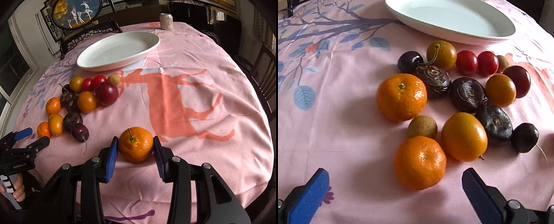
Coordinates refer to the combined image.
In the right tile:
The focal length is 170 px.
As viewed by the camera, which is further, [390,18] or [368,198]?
[390,18]

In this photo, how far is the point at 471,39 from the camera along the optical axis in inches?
8.10

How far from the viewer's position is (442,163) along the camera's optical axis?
4.37 inches

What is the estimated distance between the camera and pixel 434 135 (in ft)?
0.44

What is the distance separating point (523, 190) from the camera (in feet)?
0.40

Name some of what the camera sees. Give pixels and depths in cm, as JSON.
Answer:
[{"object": "oval orange fruit", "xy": [464, 136], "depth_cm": 12.2}, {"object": "deep red plum", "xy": [519, 81], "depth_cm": 16.9}, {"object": "small brown round fruit", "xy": [422, 127], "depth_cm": 13.1}, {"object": "white oval plate", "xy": [450, 16], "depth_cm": 29.2}]

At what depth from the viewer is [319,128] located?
141mm

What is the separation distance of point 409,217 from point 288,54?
0.29m

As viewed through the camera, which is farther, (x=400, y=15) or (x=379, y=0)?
(x=379, y=0)

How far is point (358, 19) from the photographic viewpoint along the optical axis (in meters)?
0.27

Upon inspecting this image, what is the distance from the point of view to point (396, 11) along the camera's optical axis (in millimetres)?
219

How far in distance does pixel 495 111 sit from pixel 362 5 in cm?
34.9

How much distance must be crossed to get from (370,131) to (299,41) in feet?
0.79

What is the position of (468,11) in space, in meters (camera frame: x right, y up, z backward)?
(0.126, 0.231, -0.326)

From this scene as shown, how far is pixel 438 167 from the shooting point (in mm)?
107

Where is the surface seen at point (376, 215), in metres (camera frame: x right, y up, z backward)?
(-0.027, -0.075, -0.103)

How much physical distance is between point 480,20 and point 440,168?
1.091ft

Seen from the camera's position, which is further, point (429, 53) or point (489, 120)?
point (429, 53)
